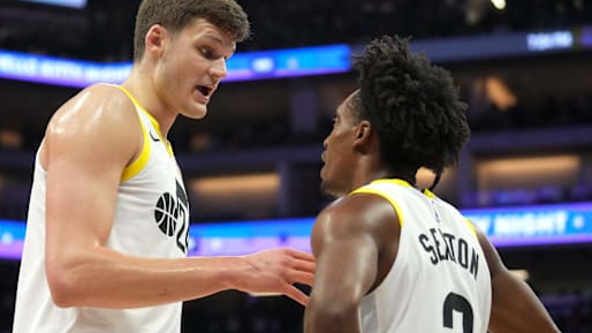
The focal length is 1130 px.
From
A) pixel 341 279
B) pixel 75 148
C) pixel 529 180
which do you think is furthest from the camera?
pixel 529 180

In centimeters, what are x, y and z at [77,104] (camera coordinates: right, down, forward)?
(-71, -20, 368)

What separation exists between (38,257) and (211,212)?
108 ft

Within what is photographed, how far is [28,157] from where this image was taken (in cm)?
3634

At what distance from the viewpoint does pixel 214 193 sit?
37.5 meters

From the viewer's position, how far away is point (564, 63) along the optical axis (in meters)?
33.8

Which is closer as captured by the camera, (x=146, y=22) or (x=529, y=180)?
(x=146, y=22)

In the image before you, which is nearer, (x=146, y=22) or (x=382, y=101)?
(x=382, y=101)

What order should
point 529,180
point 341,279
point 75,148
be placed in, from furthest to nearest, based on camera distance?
point 529,180
point 75,148
point 341,279

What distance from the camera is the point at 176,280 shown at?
3450 millimetres

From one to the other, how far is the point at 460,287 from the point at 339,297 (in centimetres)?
53

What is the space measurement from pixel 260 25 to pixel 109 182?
33549 mm

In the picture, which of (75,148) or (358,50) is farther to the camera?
(358,50)

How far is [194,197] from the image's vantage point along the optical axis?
37.6 meters

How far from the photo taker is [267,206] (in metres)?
37.0

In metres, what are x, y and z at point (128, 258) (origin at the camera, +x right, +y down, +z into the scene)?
(-0.52, 0.28, 3.47)

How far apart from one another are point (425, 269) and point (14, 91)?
1390 inches

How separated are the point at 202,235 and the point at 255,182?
521cm

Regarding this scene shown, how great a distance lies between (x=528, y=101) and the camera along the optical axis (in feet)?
118

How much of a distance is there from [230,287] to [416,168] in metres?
0.67

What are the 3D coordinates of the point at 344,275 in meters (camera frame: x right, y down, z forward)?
(0.13, 0.29, 2.99)

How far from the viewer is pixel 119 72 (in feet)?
121

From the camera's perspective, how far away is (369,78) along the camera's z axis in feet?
11.5
